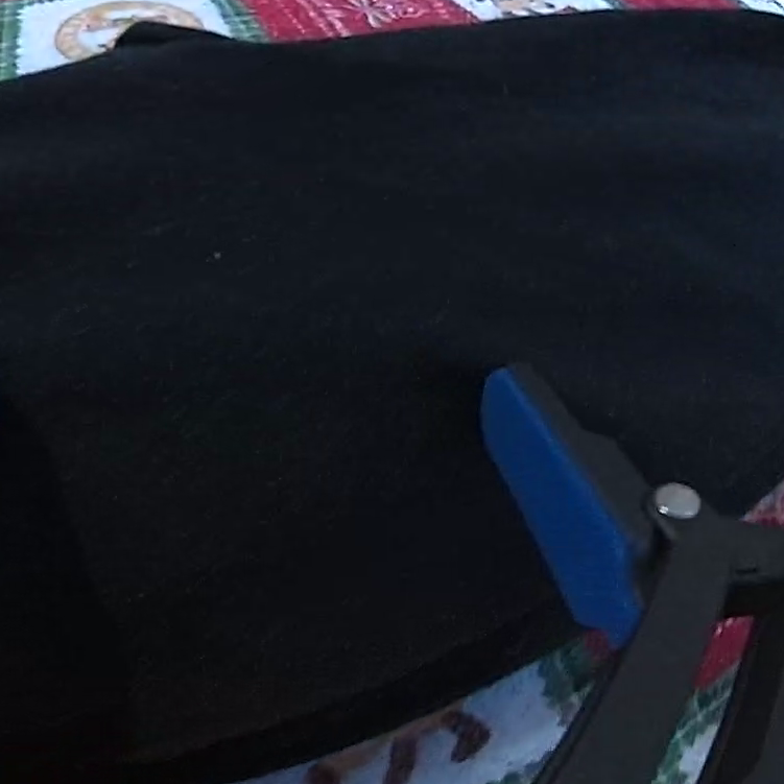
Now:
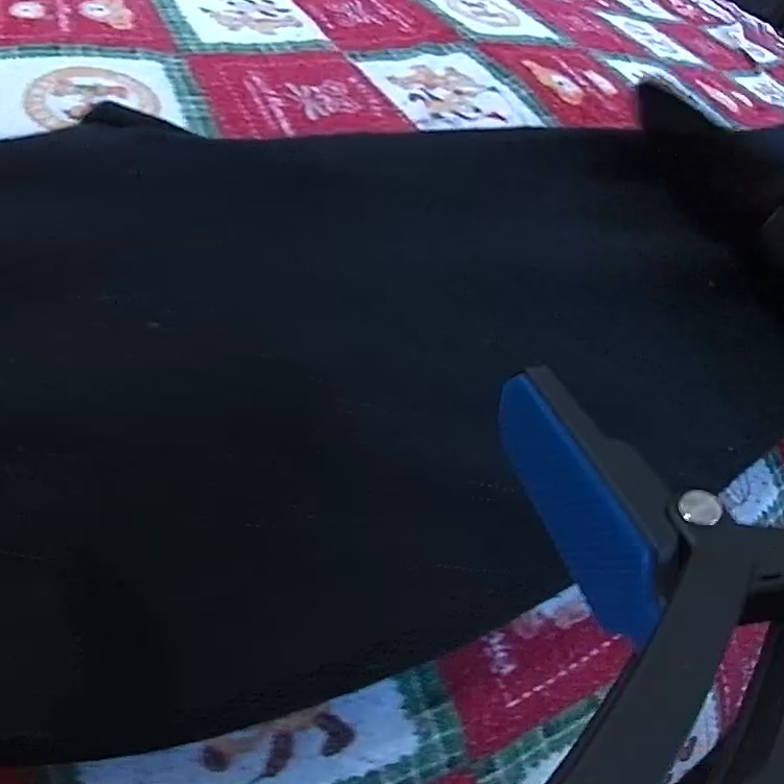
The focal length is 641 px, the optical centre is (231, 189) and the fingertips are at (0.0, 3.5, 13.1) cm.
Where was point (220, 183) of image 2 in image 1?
[272, 90]
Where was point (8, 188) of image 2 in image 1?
[34, 123]
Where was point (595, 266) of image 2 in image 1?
[703, 152]
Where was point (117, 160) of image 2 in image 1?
[154, 77]
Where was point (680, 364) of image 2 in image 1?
out of view
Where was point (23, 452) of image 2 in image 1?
[68, 420]
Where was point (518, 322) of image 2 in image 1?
[624, 221]
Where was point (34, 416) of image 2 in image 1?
[79, 375]
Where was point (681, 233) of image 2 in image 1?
out of view
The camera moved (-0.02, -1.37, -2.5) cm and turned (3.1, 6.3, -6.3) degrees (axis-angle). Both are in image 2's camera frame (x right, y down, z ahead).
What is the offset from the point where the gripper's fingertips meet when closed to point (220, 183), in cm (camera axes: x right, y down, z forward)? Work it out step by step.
Match in image 1: (272, 90)
Lens distortion: small
With the camera's turn undone = (272, 90) rotated by (-3.1, -6.3, 6.3) degrees = (210, 127)
Shift in y = 127 − 183 = -56 px
Pixels from centre = 127 − 189 = -62 px
Depth = (focal length × move down − pixels from centre × move ahead) / shift = (641 × (-1.37) − (-62) × (-2.5)) / (-56) = (-878.17 − 155) / (-56) = -1033.17 / (-56) = 18.4 cm
Right of the camera = (x − centre x) × depth / focal length = (220 − 231) × 18.4 / 641 = -0.3 cm
Down from the camera = (y − centre y) × depth / focal length = (183 − 189) × 18.4 / 641 = -0.2 cm
Offset = (right, down, depth) − fingertips = (-0.3, -0.2, 18.4) − (0.0, 3.5, 13.1) = (-0.3, -3.7, 5.3) cm
Between the fingers? no
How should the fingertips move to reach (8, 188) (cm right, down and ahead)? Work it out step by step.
Match in image 1: (34, 123)
Lens distortion: small
With the camera's turn undone = (34, 123) rotated by (-3.1, -6.3, 6.3) degrees = (-38, 130)
Shift in y = 130 − 188 = -58 px
Pixels from centre = 130 − 189 = -59 px
Depth = (focal length × move down − pixels from centre × move ahead) / shift = (641 × (-1.37) − (-59) × (-2.5)) / (-58) = (-878.17 − 147.5) / (-58) = -1025.67 / (-58) = 17.7 cm
Right of the camera ≈ -6.4 cm
Down from the camera ≈ 0.0 cm
Offset = (right, down, depth) − fingertips = (-6.4, 0.0, 17.7) − (0.0, 3.5, 13.1) = (-6.4, -3.5, 4.6) cm
Between the fingers? no
